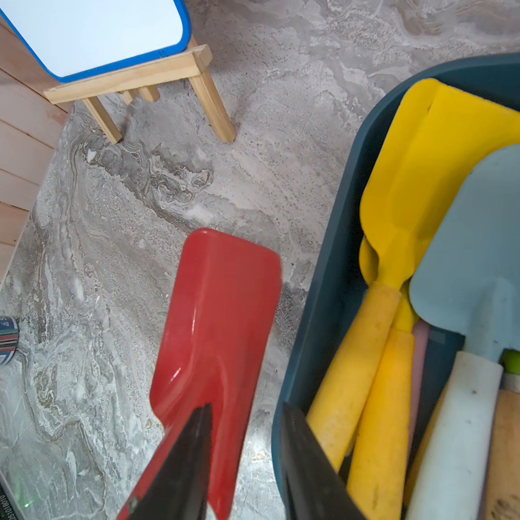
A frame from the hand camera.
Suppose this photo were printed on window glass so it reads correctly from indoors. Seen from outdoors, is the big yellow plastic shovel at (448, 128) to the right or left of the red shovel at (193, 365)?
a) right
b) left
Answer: b) left
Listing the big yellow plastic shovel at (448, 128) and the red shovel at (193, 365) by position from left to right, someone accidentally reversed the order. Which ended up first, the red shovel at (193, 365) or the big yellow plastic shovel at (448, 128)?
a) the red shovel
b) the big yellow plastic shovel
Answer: b) the big yellow plastic shovel
